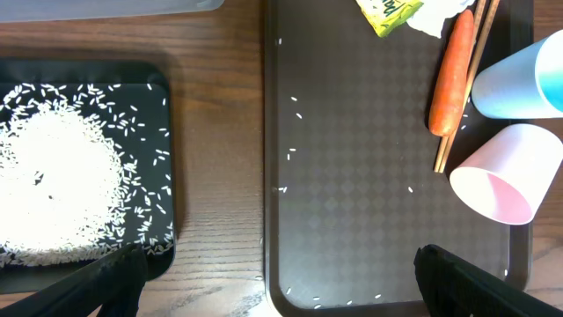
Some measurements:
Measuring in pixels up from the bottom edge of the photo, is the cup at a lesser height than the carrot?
Yes
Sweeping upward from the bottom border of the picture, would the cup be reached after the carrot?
No
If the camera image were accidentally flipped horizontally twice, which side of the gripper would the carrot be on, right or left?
Right
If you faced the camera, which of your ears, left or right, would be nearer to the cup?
Left
